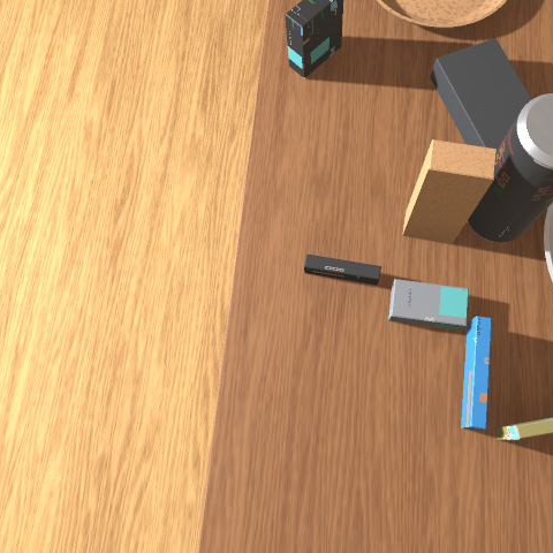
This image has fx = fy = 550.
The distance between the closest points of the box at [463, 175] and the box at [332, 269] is 4 cm.
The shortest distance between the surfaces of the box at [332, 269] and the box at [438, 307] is 1 cm.
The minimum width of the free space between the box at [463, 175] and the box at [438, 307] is 4 cm.
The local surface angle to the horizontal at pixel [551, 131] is 0°.
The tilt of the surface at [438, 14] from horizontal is 2°.
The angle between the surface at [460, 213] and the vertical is 0°.
